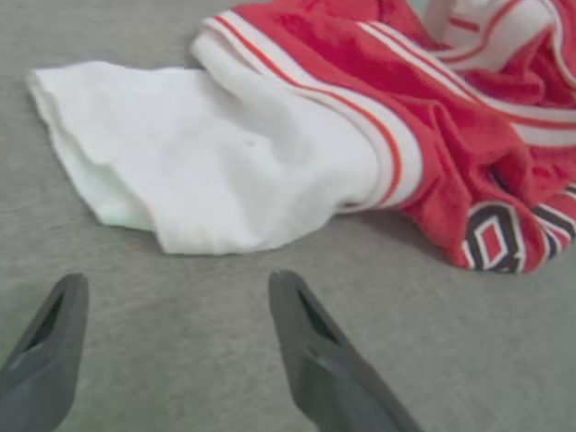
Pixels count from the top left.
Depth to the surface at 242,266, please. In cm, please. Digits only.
17.4
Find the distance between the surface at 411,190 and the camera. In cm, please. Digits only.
20.8
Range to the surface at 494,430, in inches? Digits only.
7.9
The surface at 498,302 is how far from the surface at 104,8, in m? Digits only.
0.253
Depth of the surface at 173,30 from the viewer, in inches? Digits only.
9.8
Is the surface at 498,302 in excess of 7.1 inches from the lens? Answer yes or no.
yes
